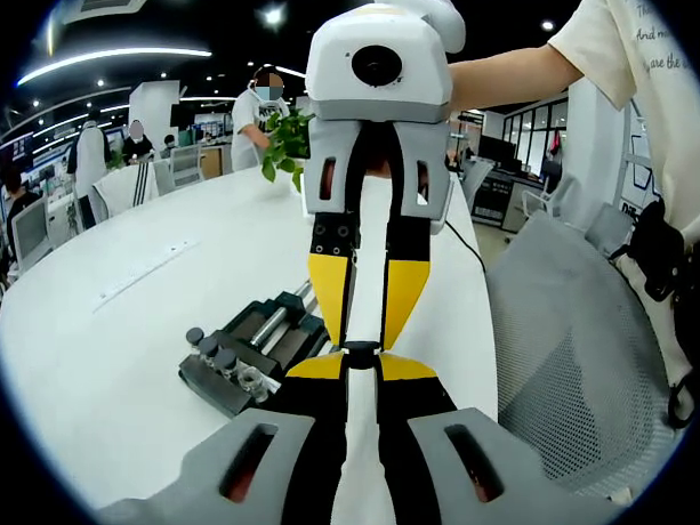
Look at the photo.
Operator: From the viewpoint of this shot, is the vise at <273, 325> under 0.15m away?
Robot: no
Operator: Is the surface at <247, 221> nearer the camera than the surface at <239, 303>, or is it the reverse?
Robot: surface at <239, 303>
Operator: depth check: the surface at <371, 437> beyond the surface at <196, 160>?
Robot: no
